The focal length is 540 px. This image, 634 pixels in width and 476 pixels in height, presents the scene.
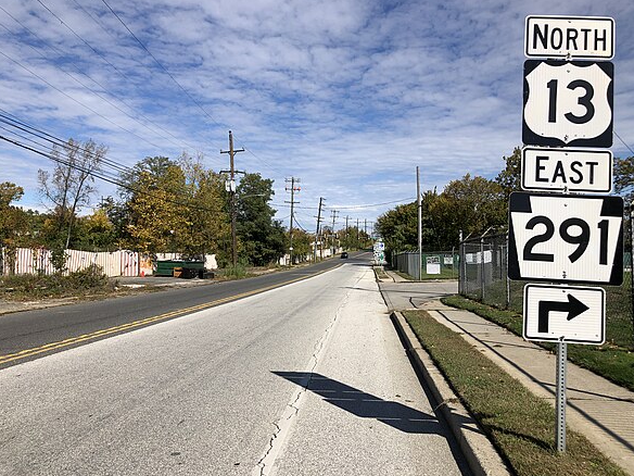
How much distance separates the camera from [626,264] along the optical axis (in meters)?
12.1

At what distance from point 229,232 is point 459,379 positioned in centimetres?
5195

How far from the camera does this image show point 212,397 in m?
6.53

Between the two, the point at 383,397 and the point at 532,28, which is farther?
the point at 383,397

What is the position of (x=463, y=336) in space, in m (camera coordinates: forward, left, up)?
(10.76, -2.91, -1.96)

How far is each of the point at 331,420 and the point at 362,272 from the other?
50.2m

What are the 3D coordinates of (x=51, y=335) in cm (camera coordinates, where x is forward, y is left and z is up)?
(1135, 554, -203)

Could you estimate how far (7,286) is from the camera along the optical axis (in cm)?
2358

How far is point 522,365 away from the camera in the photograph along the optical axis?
26.1ft

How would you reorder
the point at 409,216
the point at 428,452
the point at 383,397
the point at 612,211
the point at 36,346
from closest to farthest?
the point at 612,211 < the point at 428,452 < the point at 383,397 < the point at 36,346 < the point at 409,216

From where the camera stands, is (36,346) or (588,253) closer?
(588,253)

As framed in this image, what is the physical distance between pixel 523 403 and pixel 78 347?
7788 millimetres

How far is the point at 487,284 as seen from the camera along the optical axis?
20.4 metres

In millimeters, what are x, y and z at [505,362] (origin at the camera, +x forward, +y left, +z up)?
(8155, -2842, -1876)

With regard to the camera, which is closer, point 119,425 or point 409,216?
point 119,425

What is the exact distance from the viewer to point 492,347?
9505 millimetres

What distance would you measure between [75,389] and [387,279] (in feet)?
113

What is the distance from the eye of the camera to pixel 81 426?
538cm

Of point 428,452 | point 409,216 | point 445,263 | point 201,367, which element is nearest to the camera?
point 428,452

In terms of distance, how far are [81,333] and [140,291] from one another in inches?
599

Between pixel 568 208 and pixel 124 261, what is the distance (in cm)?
4301

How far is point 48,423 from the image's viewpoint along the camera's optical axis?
547cm

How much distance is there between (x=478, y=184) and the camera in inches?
1944
